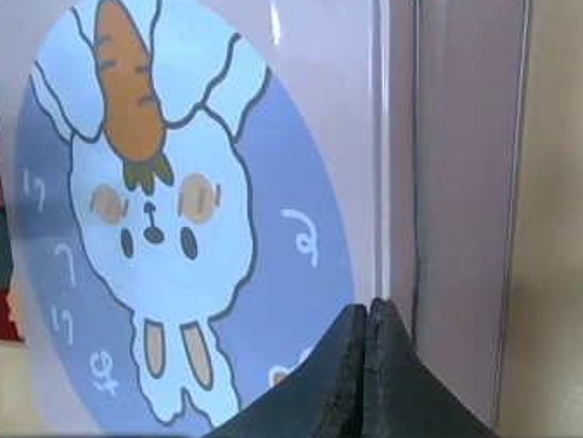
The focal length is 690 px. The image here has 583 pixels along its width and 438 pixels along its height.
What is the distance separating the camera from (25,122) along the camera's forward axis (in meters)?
0.242

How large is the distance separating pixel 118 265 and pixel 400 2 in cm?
12.2

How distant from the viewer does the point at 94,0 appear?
203mm

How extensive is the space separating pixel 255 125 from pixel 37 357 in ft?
0.479

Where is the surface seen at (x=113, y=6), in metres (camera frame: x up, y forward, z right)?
(0.058, 0.196, -0.048)

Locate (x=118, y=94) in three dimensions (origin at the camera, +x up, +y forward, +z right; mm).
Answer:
(35, 202, -48)

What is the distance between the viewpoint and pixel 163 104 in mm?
189

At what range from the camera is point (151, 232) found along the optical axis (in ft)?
0.665

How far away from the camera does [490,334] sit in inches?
7.62

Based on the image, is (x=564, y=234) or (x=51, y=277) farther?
(x=51, y=277)

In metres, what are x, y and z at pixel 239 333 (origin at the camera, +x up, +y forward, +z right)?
(-0.030, 0.182, -0.013)

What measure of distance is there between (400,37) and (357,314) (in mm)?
58

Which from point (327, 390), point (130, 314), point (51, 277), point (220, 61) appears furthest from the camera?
point (51, 277)

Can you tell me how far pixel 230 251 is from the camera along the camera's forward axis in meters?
0.180

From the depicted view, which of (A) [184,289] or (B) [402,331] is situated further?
(A) [184,289]

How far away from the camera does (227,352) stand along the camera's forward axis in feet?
0.612

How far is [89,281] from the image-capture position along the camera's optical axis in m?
0.230

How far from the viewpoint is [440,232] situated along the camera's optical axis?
16.2 cm

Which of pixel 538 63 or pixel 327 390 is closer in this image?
pixel 327 390

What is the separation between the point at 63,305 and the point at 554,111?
0.172 metres

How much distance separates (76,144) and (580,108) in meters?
0.150

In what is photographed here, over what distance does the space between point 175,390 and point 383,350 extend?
0.367ft

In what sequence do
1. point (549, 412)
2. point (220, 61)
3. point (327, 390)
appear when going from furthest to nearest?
point (549, 412) > point (220, 61) > point (327, 390)
